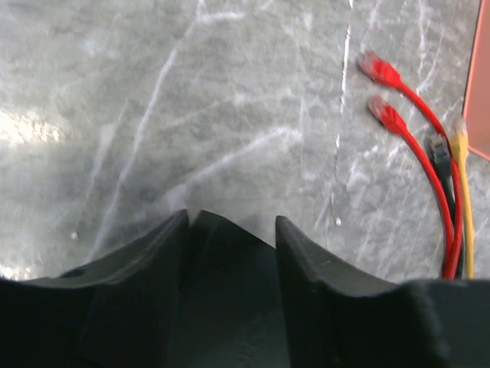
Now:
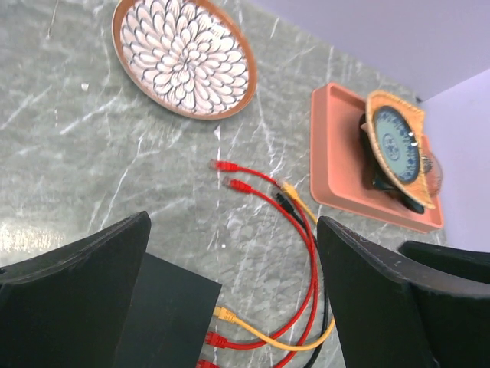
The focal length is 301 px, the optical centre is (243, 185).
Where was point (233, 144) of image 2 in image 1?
[371, 23]
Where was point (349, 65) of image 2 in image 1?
out of view
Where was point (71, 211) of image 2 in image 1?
[42, 146]
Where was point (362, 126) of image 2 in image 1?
out of view
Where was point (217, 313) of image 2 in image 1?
hidden
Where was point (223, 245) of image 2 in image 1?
[338, 221]
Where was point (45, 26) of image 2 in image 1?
out of view
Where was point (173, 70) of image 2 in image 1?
out of view
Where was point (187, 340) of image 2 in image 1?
out of view
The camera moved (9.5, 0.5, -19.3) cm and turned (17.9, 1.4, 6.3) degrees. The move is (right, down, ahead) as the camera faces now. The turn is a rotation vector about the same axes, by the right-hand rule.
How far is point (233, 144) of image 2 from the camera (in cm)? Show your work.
Match in image 1: (371, 23)
Lens distortion: small
Without the rotation = (371, 23) rotated by (-17.9, -1.4, -6.3) degrees = (337, 120)
Disparity in x = 337 − 233 = 104 px
Pixels from centre = 337 − 243 = 94 px
Depth = (focal length × move right − pixels from centre × move ahead) / disparity = (301 × 9.5 − 94 × (-19.3)) / 104 = (2859.5 − (-1814.2)) / 104 = 4673.7 / 104 = 44.9 cm
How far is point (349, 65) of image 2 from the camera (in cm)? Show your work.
Match in image 1: out of view, so can't triangulate
Depth ≈ 67.5 cm
